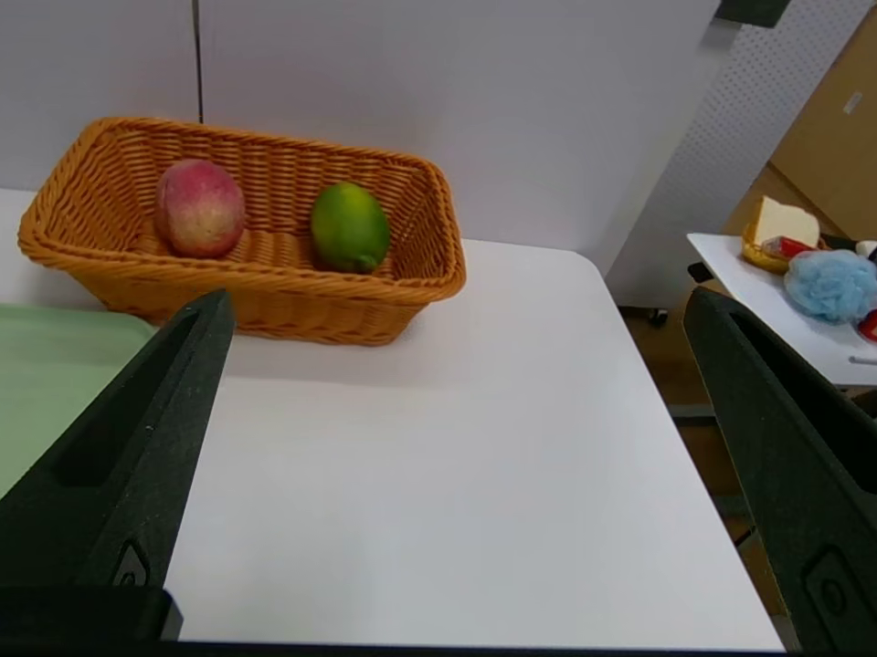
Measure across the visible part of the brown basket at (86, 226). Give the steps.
Actual size ~ 29.6 cm
Edges: (31, 205), (463, 259)
Size in pixels = sqrt((463 - 31)**2 + (259 - 205)**2) = 435 px
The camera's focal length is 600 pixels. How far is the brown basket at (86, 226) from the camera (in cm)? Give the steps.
Depth = focal length * actual size / size in pixels = 600 * 29.6 / 435 = 40.8 cm
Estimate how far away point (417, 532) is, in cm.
36.9
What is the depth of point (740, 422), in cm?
10.6
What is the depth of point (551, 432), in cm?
45.3
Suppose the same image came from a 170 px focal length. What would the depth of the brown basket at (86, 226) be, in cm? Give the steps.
Depth = focal length * actual size / size in pixels = 170 * 29.6 / 435 = 11.6 cm
